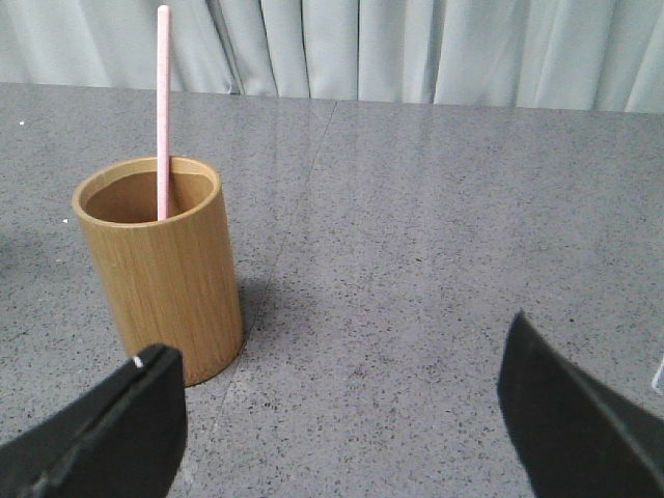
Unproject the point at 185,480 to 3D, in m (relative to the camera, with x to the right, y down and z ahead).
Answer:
(-0.081, 0.137, 0.290)

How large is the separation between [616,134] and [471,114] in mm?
178

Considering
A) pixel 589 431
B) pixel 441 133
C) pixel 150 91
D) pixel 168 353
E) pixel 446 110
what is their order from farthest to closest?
pixel 150 91 → pixel 446 110 → pixel 441 133 → pixel 168 353 → pixel 589 431

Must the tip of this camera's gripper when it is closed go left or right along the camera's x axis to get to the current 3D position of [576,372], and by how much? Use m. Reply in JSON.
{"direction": "right", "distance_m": 0.042}

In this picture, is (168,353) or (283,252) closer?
(168,353)

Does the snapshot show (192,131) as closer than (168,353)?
No

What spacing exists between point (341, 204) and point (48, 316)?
27.7 centimetres

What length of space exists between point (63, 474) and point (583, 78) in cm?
75.8

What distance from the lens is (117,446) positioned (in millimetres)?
85

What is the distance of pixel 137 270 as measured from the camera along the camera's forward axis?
0.281 meters

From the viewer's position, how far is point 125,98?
0.759 meters

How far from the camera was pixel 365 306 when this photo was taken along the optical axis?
40.0cm

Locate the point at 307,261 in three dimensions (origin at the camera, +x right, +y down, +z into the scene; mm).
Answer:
(-18, 22, 445)

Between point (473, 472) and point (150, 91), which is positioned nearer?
point (473, 472)

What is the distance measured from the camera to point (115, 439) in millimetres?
84

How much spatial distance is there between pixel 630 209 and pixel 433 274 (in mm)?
230

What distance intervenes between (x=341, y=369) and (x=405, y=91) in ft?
1.643

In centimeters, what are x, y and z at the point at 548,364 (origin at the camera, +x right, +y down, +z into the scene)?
(4.1, 2.4, 9.6)

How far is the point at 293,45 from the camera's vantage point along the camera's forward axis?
2.337 feet

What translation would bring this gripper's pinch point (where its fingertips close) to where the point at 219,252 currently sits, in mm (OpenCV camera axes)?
(-68, -23, 189)

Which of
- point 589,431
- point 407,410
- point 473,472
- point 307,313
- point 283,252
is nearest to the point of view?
point 589,431

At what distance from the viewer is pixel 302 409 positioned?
326mm

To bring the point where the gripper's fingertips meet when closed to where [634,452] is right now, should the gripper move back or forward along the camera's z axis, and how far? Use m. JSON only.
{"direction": "back", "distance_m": 0.048}

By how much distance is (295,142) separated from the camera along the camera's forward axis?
63.5 cm

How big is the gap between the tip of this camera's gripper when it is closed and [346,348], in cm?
25.4

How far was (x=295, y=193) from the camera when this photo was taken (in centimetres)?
53.8

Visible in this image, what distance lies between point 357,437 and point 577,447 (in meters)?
0.244
